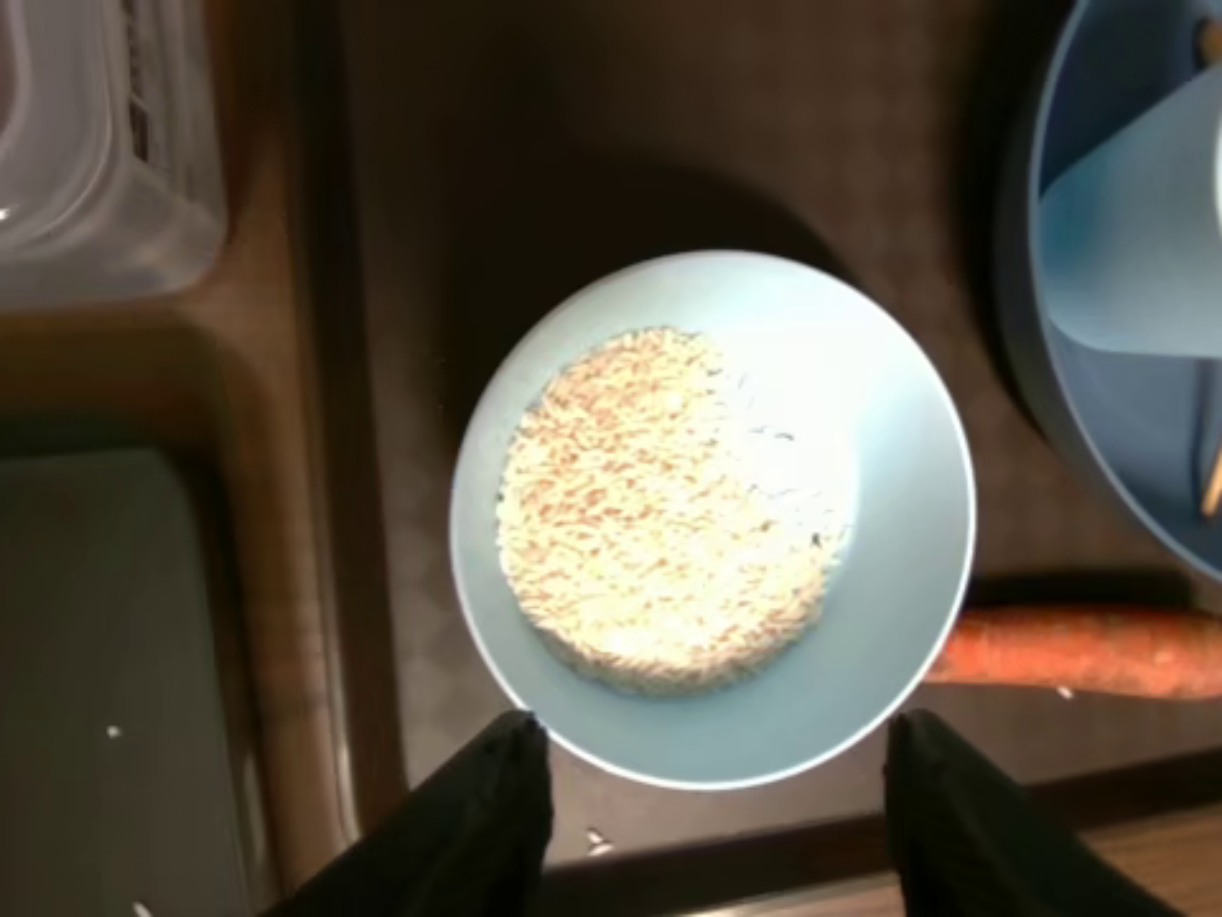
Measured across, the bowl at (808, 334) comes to 4.7 inches.
